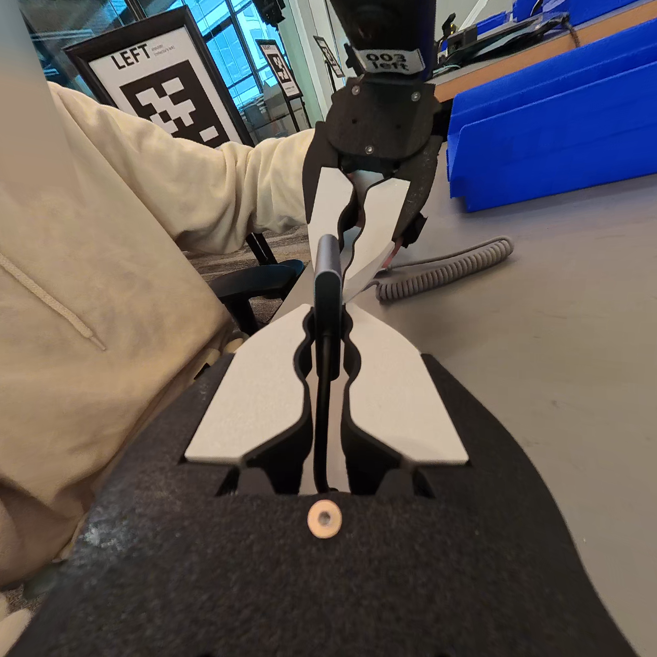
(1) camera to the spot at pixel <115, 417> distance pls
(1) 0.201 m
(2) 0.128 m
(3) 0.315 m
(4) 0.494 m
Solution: (3) 0.315 m
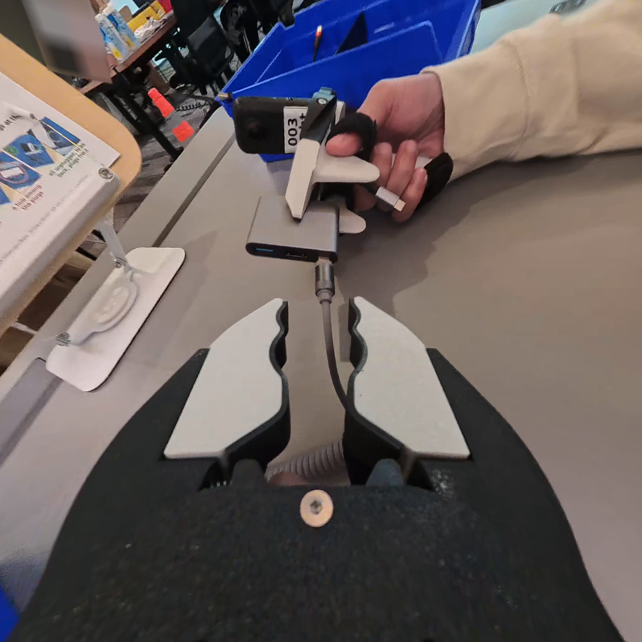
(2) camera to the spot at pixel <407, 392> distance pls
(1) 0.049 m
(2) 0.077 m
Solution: (2) 0.077 m
